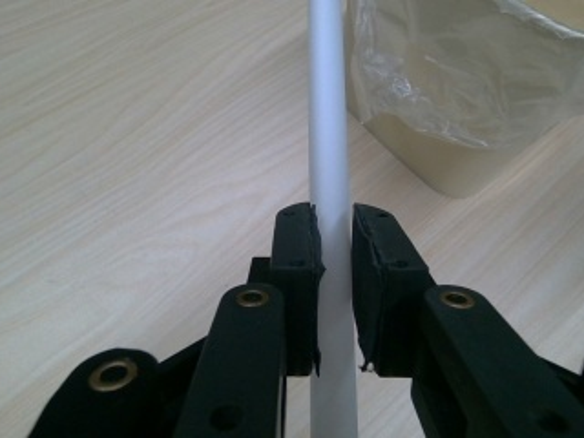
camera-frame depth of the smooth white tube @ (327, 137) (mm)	114
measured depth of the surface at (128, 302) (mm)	249
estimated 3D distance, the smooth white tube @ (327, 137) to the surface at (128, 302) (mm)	192
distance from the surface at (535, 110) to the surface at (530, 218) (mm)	119
